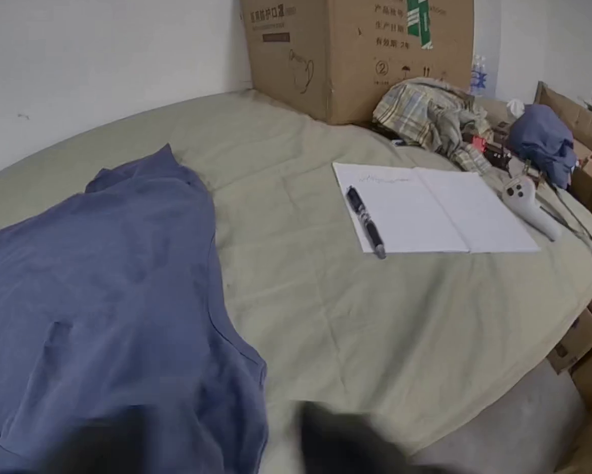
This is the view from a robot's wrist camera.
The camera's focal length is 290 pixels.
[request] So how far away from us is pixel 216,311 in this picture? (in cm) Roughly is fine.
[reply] The depth is 24 cm.
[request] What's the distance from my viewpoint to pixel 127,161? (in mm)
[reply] Close to 540 mm.
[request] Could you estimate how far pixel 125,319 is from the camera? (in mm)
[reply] The depth is 225 mm.
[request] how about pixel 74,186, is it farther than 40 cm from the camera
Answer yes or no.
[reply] yes
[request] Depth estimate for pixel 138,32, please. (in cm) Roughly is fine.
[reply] Roughly 79 cm.
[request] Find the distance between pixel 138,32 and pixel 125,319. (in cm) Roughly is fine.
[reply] 109 cm or so.
